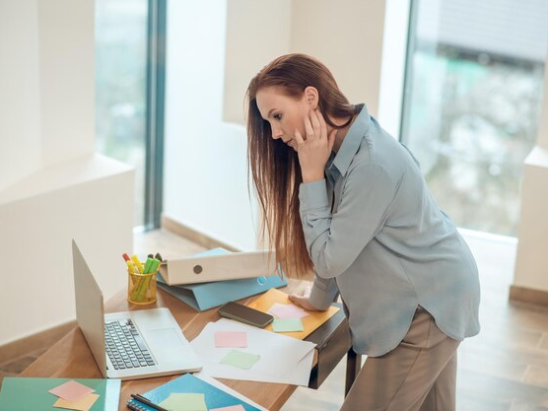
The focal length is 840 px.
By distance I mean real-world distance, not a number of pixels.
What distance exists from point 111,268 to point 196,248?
1.18 m

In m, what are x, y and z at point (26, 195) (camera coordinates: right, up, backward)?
(-1.05, 0.04, -3.55)

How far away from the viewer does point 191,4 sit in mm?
4898

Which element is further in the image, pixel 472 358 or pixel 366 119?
pixel 472 358

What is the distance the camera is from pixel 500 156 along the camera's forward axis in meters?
5.25

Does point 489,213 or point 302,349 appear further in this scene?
point 489,213

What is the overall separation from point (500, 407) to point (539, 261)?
1.20m

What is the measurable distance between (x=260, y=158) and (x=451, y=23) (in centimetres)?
319

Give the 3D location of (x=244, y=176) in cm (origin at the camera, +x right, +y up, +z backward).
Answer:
(-17, 16, -477)

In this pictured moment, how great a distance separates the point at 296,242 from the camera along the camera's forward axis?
2268mm

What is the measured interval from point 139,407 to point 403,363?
0.66 meters

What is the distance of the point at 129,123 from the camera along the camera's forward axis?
521cm

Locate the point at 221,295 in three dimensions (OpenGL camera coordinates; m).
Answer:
(-0.16, -0.27, -2.49)

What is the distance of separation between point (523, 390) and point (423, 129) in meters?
2.18

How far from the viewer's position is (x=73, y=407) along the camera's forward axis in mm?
1896

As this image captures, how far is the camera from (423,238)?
80.4 inches

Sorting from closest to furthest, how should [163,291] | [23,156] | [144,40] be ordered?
[163,291], [23,156], [144,40]

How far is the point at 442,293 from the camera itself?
2.05 m

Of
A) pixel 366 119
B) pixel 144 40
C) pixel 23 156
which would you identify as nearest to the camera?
pixel 366 119

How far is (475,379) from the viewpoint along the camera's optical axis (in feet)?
12.1

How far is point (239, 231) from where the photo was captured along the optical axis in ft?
16.1

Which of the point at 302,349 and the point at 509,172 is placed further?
the point at 509,172

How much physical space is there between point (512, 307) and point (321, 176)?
2682mm
